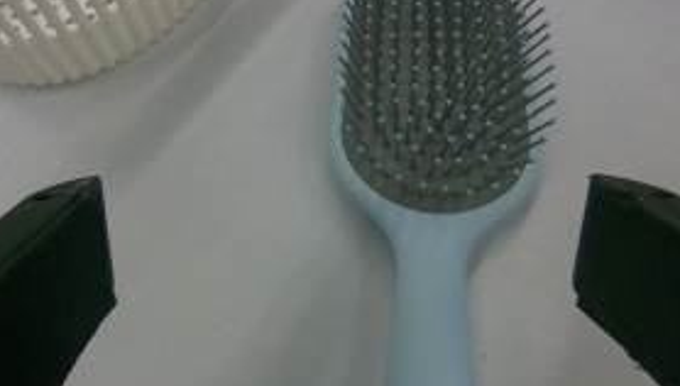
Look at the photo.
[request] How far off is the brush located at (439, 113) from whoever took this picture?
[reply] The depth is 17.1 cm.
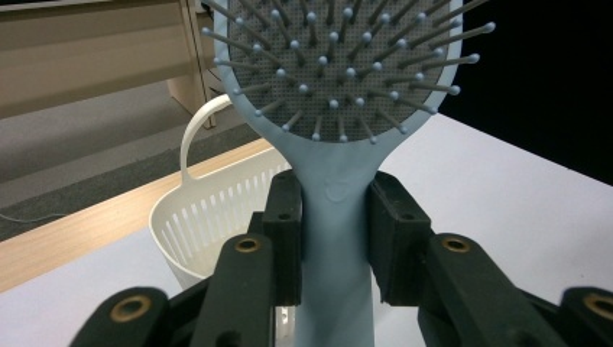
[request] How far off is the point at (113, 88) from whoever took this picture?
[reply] The depth is 142.3 cm.
